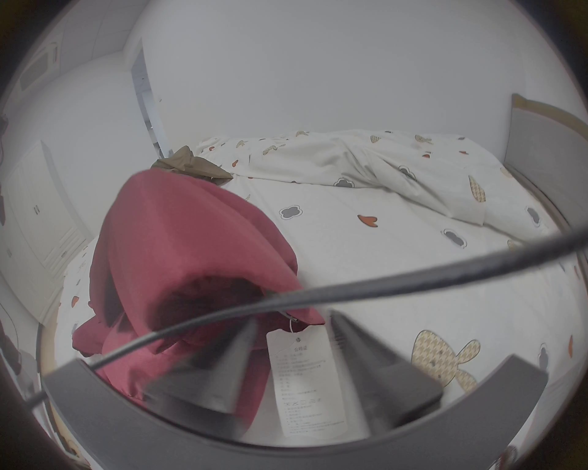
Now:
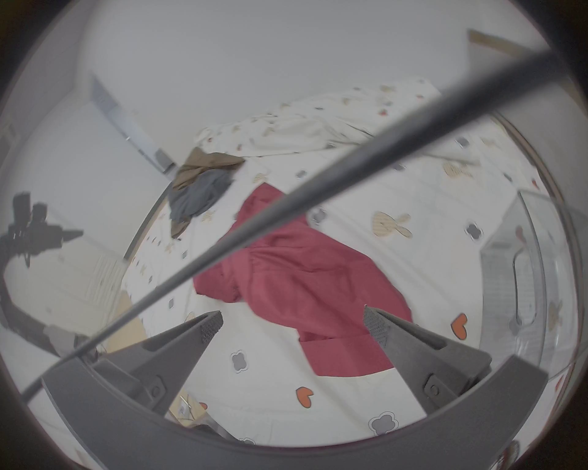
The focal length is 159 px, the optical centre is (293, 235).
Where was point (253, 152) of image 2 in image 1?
[245, 171]
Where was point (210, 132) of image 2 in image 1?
[216, 141]
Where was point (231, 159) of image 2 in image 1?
[215, 171]
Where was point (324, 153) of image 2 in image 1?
[334, 190]
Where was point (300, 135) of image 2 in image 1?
[307, 160]
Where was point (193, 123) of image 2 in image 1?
[206, 129]
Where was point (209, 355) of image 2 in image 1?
out of view
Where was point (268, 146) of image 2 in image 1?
[264, 166]
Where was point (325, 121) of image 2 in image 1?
[347, 147]
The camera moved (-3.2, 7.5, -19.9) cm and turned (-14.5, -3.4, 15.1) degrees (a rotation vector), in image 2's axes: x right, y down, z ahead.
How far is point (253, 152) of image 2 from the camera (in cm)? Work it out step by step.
Match in image 1: (245, 171)
Lens distortion: too large to triangulate
Estimated depth ≈ 72.2 cm
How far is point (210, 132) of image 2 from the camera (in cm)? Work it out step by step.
Match in image 1: (216, 141)
Lens distortion: too large to triangulate
Estimated depth ≈ 102.7 cm
